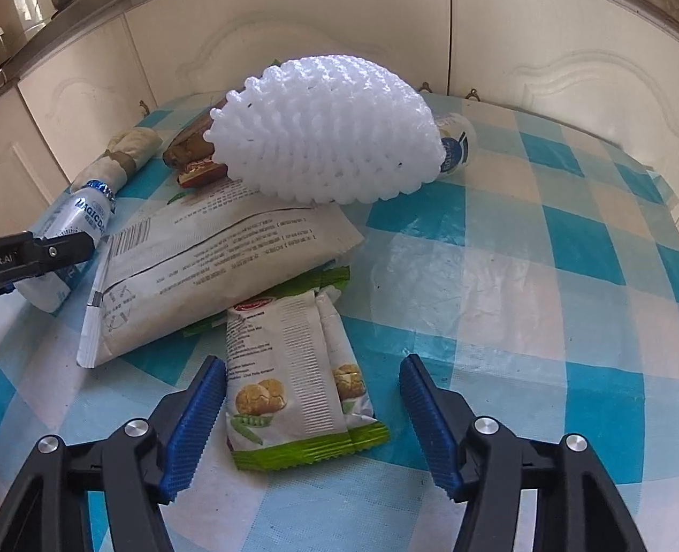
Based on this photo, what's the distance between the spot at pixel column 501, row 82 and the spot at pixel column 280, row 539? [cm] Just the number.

40.0

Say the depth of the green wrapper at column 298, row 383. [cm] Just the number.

10.7

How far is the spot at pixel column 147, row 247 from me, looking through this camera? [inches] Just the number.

5.9

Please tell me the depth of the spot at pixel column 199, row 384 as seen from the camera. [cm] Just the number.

9.2

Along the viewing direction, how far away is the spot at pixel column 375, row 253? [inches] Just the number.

6.6

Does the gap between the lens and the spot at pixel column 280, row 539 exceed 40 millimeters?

yes

